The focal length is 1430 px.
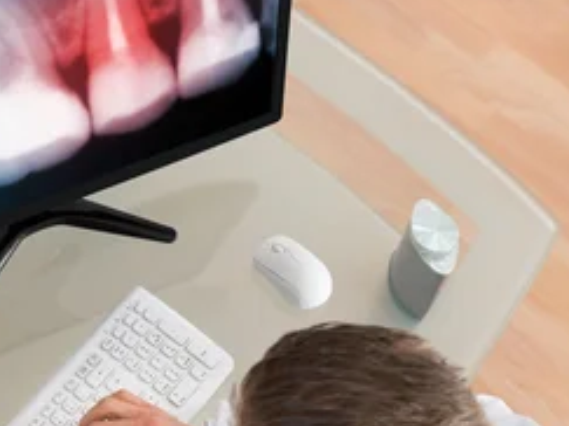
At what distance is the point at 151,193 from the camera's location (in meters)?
1.71

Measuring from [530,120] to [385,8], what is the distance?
1.17ft

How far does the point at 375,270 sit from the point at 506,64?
3.95 ft

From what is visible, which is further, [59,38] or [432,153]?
[432,153]

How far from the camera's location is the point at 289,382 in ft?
3.57

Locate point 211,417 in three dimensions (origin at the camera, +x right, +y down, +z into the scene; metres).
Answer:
(-0.08, 0.23, 1.56)

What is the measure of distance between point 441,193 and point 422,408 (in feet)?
2.42

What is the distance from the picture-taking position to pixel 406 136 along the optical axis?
1.82 meters

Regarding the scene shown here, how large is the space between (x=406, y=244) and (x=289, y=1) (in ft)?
1.00

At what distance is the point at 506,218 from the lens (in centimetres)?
177

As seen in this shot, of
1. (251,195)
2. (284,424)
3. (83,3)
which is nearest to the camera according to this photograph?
(284,424)

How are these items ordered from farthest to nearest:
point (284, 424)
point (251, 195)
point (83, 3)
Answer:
point (251, 195), point (83, 3), point (284, 424)

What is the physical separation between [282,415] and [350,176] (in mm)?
731

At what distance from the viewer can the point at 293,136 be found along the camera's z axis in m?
1.81

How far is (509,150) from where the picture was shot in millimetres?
2695

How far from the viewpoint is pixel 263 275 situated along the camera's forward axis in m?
1.66

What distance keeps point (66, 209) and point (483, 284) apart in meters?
0.49

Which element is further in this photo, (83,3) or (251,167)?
(251,167)

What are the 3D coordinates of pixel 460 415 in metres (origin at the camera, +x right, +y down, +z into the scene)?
(0.13, 0.15, 1.09)

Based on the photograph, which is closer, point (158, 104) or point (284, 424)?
point (284, 424)

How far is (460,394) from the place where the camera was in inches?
43.4

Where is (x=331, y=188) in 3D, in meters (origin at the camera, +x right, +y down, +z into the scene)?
(0.06, -0.03, 1.74)

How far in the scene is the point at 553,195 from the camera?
8.72 ft
